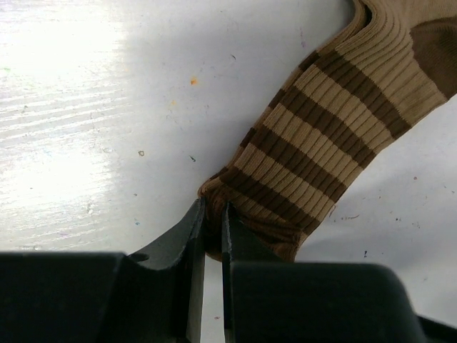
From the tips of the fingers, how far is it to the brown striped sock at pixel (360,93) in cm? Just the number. 9.6
